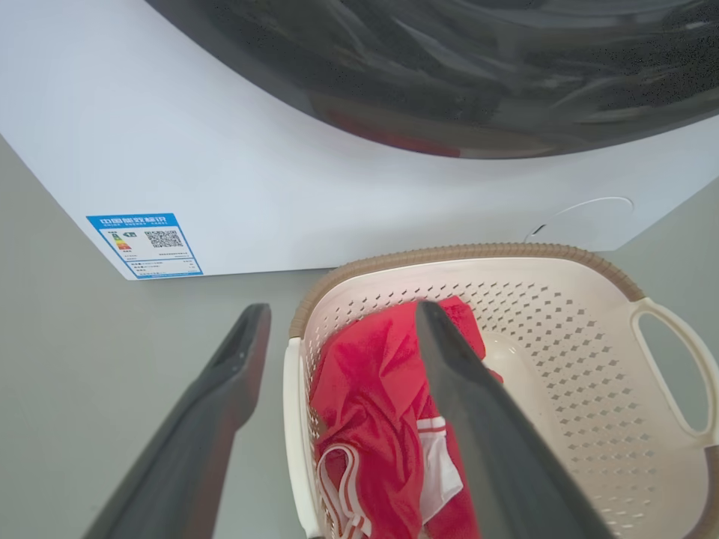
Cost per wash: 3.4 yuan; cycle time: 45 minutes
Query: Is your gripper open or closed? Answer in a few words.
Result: It is open.
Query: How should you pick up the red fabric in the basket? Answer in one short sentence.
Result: Pinch a raised fold of the fabric and lift it slowly, without catching the basket's rim.
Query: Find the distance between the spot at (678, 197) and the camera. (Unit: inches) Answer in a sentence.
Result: Along the camera's viewing axis, the spot at (678, 197) is 14.5 inches out.
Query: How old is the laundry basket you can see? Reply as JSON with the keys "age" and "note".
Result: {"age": null, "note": "I can't tell the basket's age from the photo."}
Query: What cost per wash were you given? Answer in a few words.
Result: 3.4 yuan
